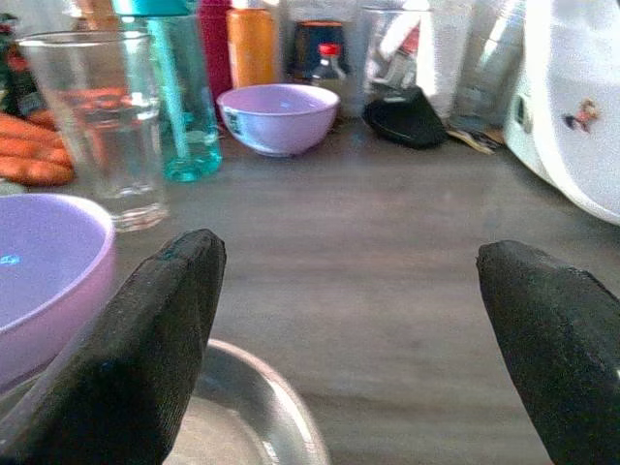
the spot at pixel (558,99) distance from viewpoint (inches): 12.4
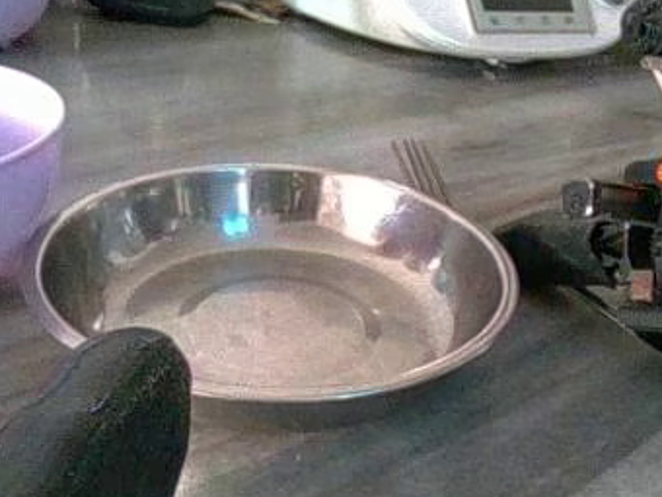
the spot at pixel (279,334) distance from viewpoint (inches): 10.9
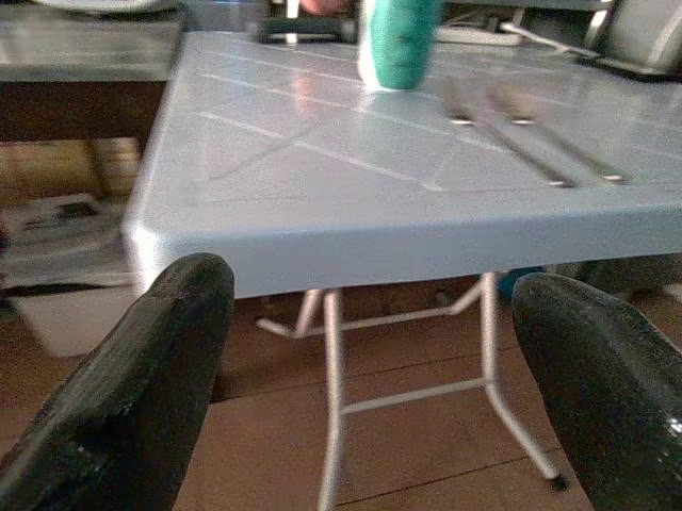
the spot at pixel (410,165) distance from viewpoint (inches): 12.0
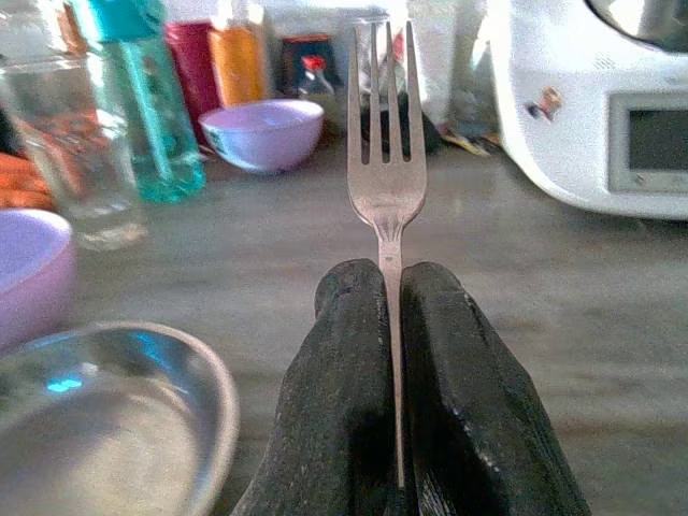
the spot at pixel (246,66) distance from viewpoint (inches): 21.9
